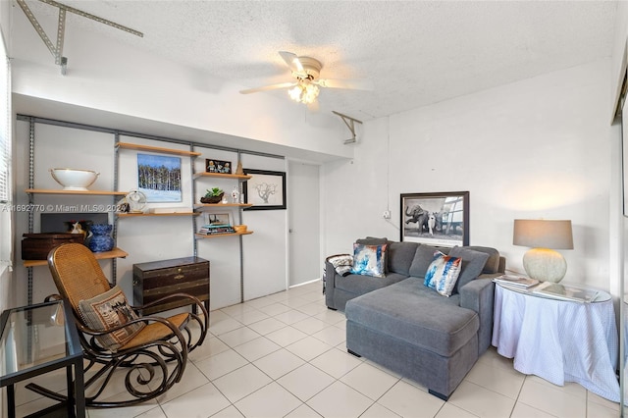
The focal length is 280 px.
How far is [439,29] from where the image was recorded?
2209 mm

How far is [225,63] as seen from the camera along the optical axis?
8.94 feet

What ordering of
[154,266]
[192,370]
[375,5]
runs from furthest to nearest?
1. [154,266]
2. [192,370]
3. [375,5]

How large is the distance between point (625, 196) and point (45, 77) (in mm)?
4180

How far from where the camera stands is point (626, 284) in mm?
1793

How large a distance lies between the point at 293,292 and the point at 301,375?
2164 millimetres

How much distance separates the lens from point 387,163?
4309 millimetres

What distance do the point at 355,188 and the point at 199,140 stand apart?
2564 millimetres

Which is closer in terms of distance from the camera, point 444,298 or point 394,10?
point 394,10

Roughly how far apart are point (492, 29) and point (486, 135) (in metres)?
1.40

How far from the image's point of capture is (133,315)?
227 cm

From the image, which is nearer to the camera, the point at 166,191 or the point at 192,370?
the point at 192,370

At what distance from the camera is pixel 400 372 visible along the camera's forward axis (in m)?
2.19

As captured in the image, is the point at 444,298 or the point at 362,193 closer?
the point at 444,298

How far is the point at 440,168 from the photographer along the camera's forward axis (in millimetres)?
3719

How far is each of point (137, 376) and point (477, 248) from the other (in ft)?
11.5

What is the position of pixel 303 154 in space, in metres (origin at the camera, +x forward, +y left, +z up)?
(4.42, 0.17, 0.87)

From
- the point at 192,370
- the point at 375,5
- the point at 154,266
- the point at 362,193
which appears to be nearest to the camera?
the point at 375,5

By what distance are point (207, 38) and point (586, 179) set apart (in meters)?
3.76

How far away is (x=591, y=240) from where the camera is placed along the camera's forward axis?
265cm

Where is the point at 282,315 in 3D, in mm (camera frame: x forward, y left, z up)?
(3479, 403, -1346)

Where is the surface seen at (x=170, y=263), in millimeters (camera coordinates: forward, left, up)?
(3092, 1616, -612)

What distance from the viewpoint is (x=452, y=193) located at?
3.58m
